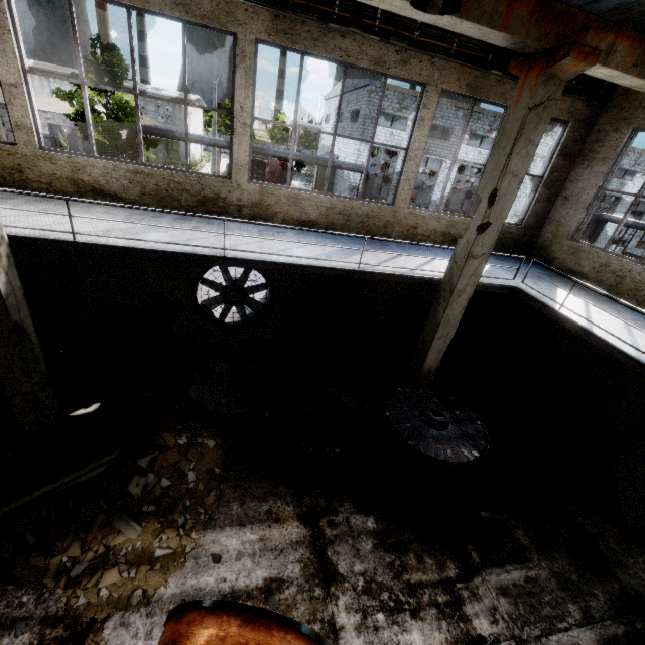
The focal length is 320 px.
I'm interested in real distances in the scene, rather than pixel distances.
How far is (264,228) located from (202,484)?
5.71m

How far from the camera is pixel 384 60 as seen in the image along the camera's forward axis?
22.2ft

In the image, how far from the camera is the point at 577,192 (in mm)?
8594

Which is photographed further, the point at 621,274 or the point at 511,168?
the point at 621,274

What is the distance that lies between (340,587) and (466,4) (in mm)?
8547

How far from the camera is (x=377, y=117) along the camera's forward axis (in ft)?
24.1

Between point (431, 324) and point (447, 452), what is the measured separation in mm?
2615

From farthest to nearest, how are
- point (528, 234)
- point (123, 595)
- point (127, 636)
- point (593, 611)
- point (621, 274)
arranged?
point (528, 234) > point (621, 274) > point (593, 611) > point (123, 595) > point (127, 636)

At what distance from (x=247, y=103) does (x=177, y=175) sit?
2151 millimetres

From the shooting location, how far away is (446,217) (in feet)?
29.0

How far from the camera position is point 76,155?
670 cm

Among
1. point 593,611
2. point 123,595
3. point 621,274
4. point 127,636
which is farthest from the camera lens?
point 621,274

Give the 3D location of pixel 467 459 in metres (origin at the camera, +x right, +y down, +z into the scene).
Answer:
(2.55, 2.41, 5.69)

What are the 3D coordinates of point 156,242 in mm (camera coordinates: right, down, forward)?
(-2801, -1354, 5449)

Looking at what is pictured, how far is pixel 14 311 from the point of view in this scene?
203 inches

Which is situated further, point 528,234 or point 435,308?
point 528,234

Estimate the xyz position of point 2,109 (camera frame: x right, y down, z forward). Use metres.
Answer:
(-21.72, -14.47, 21.89)

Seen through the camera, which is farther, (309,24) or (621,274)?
(621,274)

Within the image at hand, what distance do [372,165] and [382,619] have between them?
7264cm

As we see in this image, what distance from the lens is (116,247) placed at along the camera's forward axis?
5.36 meters

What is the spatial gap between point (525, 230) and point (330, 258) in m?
6.60

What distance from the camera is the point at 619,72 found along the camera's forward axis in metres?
4.89

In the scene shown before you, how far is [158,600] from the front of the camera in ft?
15.4
